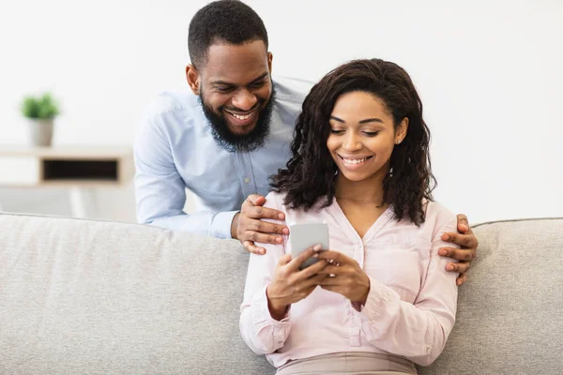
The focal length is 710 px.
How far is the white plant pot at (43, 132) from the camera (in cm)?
368.6
